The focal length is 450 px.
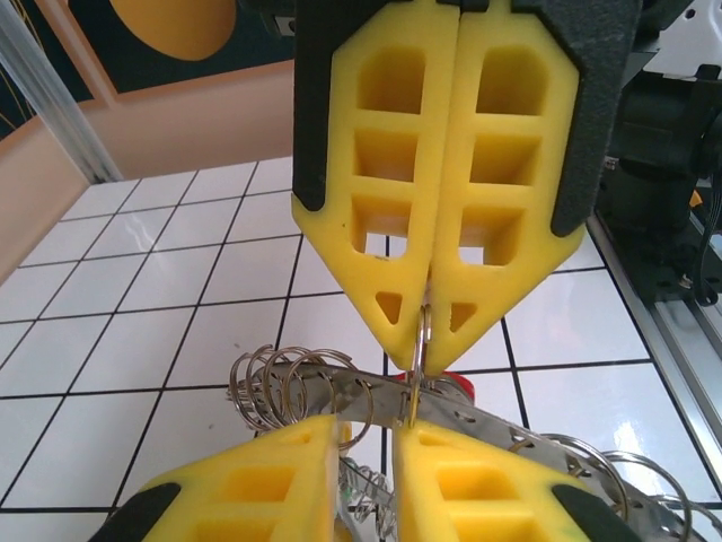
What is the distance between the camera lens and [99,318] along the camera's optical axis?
0.482 m

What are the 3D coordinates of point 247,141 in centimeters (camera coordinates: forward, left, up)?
(74.0, 18.5, 21.9)

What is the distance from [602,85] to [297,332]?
1.204 feet

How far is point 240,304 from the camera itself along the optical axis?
1.495 feet

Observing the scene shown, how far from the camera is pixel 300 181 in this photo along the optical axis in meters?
0.079

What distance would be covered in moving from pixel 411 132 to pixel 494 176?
0.069 feet

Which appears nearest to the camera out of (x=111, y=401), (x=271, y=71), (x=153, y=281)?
(x=111, y=401)

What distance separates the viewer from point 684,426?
11.41 inches

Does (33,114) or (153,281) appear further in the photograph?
(33,114)

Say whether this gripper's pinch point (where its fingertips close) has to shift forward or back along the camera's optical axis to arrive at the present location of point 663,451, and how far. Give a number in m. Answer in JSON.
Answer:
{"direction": "forward", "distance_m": 0.187}

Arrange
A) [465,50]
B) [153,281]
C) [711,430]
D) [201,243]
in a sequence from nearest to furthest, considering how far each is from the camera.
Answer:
[465,50], [711,430], [153,281], [201,243]

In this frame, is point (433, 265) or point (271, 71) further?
point (271, 71)

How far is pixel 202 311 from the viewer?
45.9cm

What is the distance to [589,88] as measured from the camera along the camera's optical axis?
0.230 feet

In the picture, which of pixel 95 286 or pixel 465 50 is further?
pixel 95 286

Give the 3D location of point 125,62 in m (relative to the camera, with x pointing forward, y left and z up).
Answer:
(0.671, 0.354, 0.320)

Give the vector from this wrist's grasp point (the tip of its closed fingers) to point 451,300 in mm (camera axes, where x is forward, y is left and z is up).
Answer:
(-12, -16, 29)

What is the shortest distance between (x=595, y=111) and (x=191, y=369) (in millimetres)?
402

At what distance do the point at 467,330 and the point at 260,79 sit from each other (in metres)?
0.689

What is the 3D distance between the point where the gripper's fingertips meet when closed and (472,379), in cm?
26.9

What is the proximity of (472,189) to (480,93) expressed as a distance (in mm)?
18

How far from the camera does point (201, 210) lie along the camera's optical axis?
0.605 m

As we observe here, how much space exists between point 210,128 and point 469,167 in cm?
73.9

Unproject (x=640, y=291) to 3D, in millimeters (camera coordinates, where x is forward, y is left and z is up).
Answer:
(367, -233, -15)

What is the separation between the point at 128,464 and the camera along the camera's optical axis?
0.348m

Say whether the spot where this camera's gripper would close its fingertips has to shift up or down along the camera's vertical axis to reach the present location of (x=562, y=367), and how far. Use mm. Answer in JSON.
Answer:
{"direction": "down", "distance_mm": 37}

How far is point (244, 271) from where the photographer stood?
493 mm
